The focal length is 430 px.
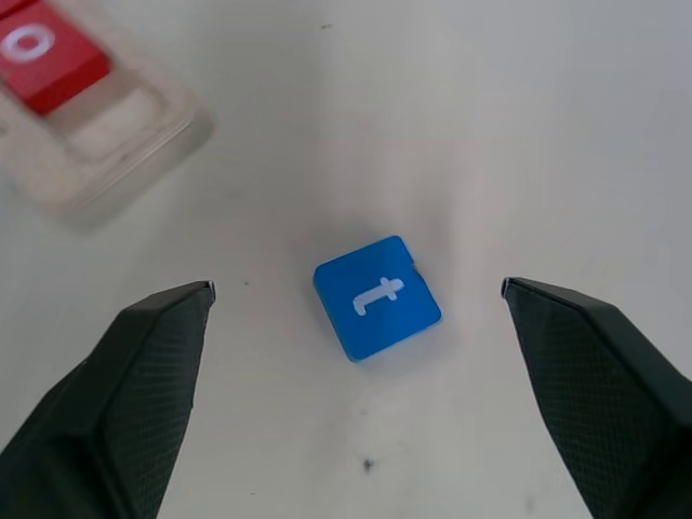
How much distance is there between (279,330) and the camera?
0.155m

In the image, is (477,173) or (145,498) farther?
(477,173)

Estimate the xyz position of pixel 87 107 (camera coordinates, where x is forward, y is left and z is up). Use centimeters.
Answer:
(16.7, 10.0, 6.0)

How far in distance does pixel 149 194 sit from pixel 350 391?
0.356ft

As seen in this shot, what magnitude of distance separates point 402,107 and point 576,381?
151 millimetres

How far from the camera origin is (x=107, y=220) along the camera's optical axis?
16.2 centimetres

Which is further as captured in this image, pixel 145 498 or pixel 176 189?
pixel 176 189

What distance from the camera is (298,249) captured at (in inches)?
6.58

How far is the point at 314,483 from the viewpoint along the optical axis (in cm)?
14.0

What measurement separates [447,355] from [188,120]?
13.7 centimetres

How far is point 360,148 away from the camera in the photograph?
0.185 metres

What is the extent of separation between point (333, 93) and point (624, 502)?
0.177 meters

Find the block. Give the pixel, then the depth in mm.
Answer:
(377, 298), 143 mm

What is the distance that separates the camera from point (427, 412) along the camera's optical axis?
0.150 meters

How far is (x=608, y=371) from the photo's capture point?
67 mm

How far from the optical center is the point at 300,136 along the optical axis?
0.605 feet

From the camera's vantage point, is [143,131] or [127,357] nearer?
[127,357]

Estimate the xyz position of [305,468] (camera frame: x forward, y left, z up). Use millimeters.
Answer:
(141, 12, -70)
